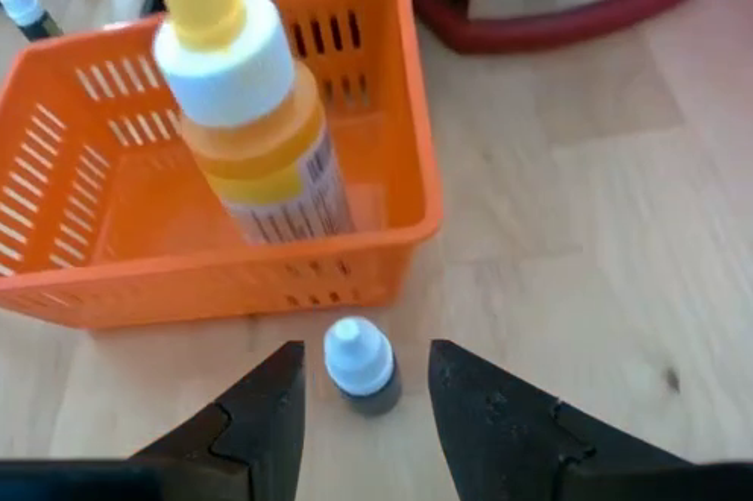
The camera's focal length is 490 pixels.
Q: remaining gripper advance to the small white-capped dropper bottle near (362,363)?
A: approximately 0.012 m
